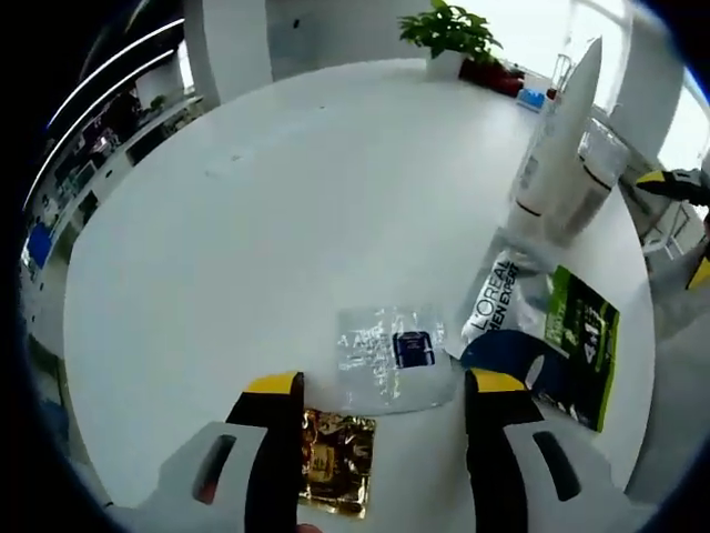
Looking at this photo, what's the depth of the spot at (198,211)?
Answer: 19.9 centimeters
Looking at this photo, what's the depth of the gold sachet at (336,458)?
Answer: 9.6 centimeters
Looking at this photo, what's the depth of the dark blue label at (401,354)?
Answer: 13.0 centimeters
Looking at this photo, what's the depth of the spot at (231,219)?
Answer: 18.9 centimeters
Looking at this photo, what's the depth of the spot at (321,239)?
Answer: 17.5 centimeters
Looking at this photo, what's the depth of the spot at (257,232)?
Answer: 17.9 centimeters
